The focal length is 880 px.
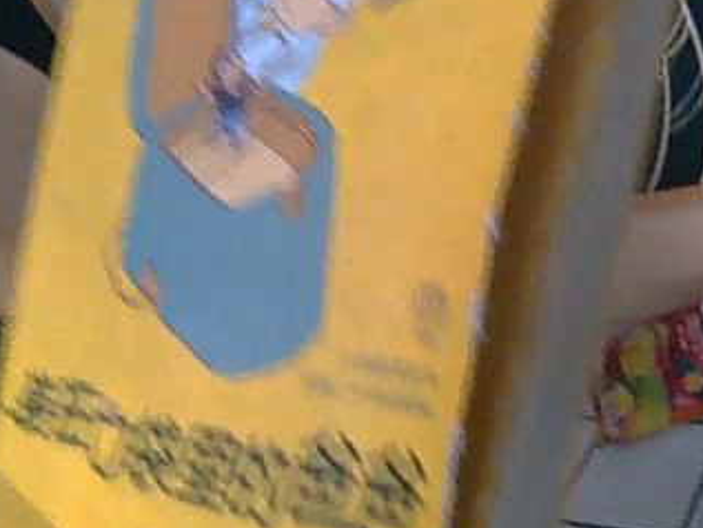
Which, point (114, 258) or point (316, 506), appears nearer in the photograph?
point (316, 506)

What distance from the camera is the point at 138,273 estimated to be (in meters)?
0.188

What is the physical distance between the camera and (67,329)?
205 mm

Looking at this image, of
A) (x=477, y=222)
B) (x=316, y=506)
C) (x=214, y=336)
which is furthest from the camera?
(x=214, y=336)

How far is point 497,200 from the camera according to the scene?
128 millimetres

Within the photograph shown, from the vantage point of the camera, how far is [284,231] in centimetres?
15.8

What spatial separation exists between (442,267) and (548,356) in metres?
0.022

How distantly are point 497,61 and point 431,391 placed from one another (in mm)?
51

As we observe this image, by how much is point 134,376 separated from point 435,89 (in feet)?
0.302

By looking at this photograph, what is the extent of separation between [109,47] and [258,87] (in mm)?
54

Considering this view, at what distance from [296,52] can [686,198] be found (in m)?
0.573

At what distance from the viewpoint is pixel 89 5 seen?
0.210 metres

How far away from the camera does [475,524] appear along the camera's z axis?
0.443 feet

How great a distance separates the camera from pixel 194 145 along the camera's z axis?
0.178m

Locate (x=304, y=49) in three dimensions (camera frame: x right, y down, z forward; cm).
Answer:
(-0.8, -3.8, 15.8)

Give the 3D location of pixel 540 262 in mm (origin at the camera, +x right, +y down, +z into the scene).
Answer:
(29, 0, 130)

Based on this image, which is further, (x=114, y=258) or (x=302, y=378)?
(x=114, y=258)

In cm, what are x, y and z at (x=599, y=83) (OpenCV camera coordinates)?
(3.7, -2.7, 12.8)

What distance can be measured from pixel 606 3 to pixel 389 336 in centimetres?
6.1

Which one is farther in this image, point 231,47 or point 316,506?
point 231,47

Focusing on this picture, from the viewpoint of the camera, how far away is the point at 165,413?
17.9 cm

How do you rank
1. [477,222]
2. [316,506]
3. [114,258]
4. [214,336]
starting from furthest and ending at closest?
[114,258], [214,336], [316,506], [477,222]

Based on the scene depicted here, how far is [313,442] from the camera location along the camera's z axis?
0.494 ft
